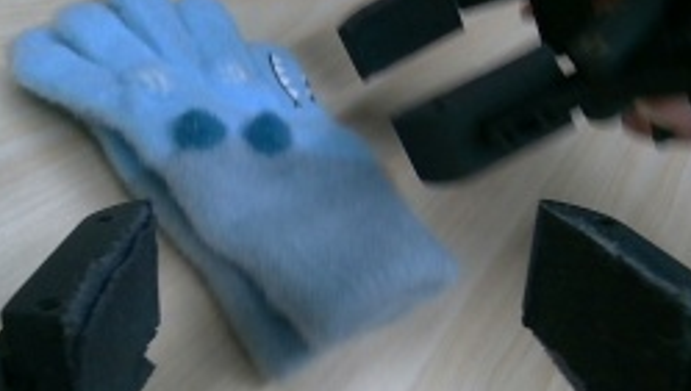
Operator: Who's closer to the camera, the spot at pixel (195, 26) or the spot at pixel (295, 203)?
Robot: spot at pixel (295, 203)
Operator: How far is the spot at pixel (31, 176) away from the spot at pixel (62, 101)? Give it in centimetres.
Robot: 2.3
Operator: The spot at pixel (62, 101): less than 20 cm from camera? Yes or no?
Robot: yes
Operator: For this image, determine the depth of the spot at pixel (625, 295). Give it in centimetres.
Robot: 8.1
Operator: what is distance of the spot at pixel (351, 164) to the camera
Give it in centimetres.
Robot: 18.0
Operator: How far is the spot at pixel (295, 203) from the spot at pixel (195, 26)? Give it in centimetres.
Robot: 7.4
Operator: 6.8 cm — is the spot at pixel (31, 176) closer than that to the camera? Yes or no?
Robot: no
